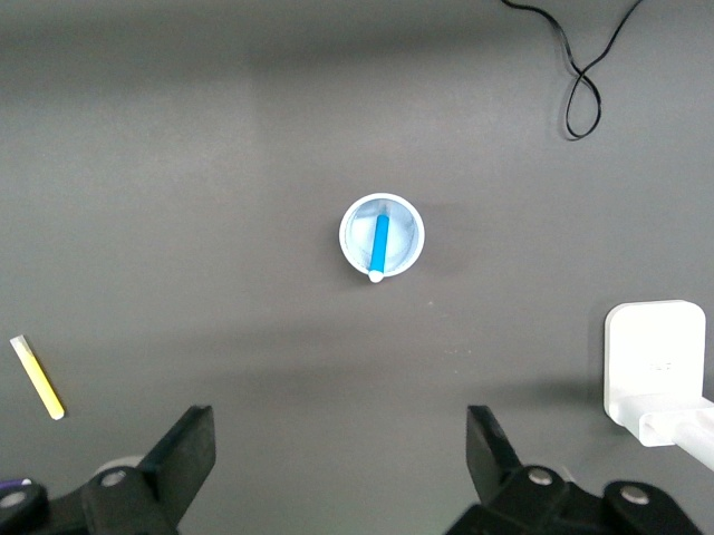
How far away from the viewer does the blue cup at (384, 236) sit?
about 19.1 in

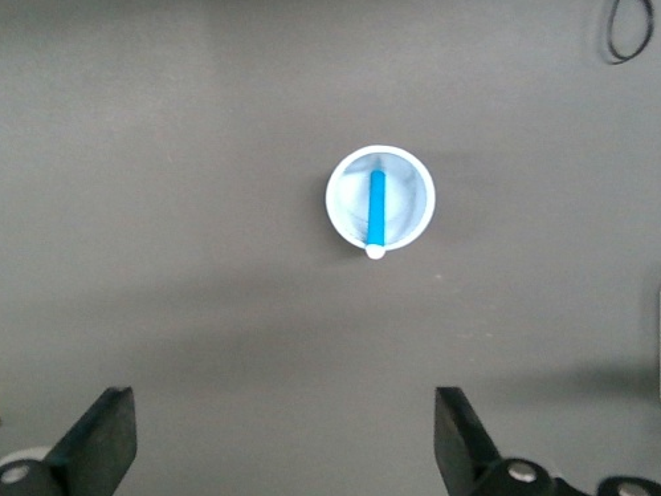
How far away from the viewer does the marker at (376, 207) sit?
about 17.6 in

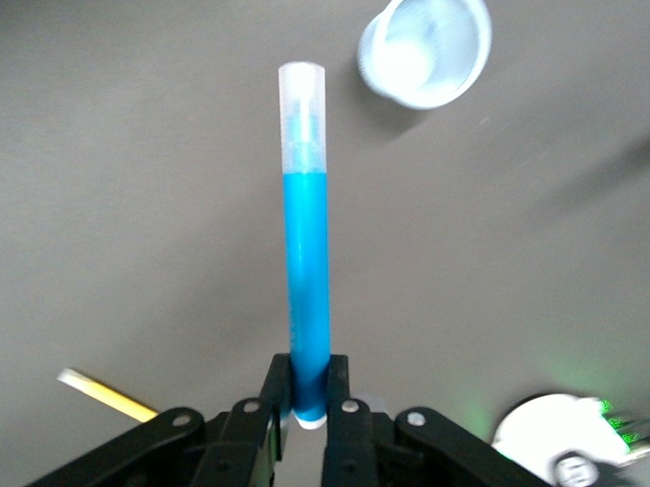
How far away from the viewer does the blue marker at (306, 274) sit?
about 5.3 in

